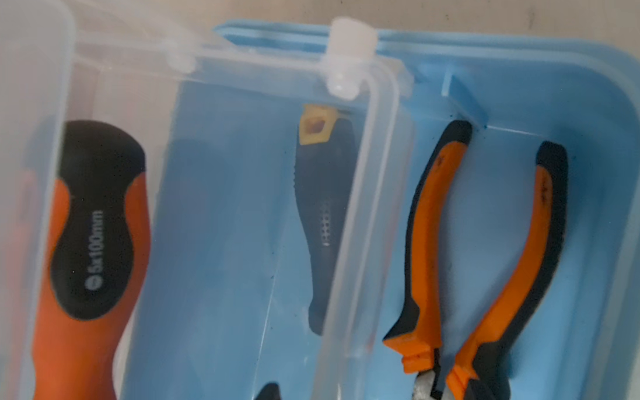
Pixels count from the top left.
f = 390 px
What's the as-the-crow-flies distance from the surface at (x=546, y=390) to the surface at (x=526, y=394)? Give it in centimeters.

Around 0.8 centimeters.

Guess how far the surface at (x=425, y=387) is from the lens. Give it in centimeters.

Around 15.9 centimeters.

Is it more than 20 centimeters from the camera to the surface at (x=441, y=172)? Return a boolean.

False

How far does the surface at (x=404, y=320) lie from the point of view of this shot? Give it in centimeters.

Around 15.5 centimeters.

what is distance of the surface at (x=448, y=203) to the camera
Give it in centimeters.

Around 16.3 centimeters.

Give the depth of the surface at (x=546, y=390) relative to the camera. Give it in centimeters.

Around 14.0 centimeters.

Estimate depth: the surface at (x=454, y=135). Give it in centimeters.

Around 15.2 centimeters.

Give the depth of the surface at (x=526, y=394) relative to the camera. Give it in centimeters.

Around 14.4 centimeters.

